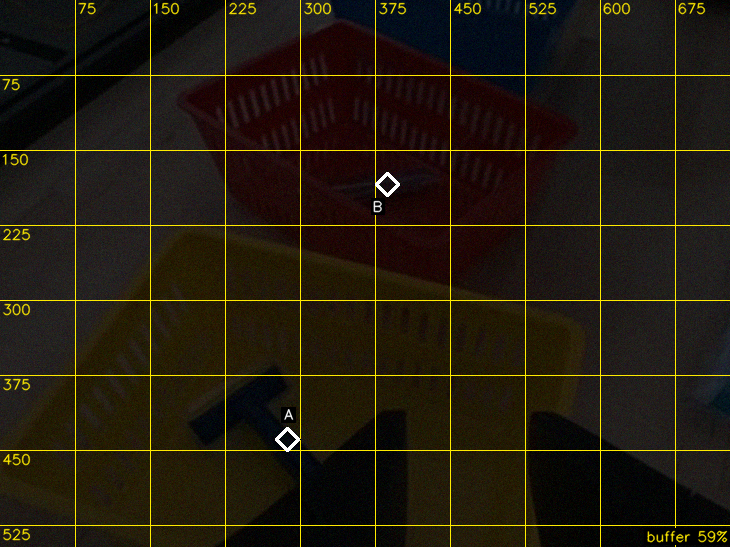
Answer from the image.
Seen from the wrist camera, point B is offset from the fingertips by 2.3 centimetres to the left.
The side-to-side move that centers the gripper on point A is 5.4 centimetres to the left.
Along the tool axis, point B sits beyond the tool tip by 25.2 centimetres.
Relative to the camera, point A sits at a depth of 23.6 centimetres.
